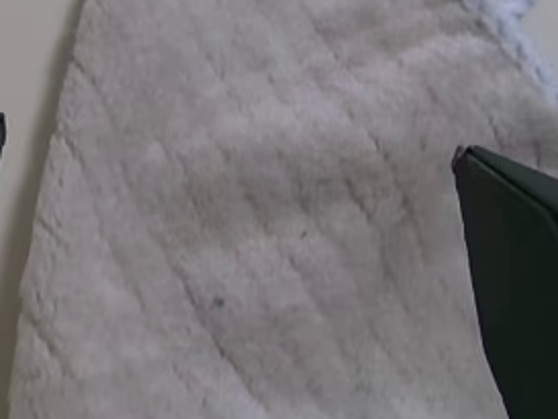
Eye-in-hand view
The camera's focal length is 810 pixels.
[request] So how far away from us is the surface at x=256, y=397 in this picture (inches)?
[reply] 7.2 inches.
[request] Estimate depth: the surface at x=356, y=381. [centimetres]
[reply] 19.3 centimetres.
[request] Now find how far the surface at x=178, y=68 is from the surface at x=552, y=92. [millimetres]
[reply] 110 millimetres.
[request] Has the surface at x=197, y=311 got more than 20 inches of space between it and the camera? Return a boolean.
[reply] False
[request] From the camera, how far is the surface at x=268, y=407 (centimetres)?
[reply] 18.2 centimetres.
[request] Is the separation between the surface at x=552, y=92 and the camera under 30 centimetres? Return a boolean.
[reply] True
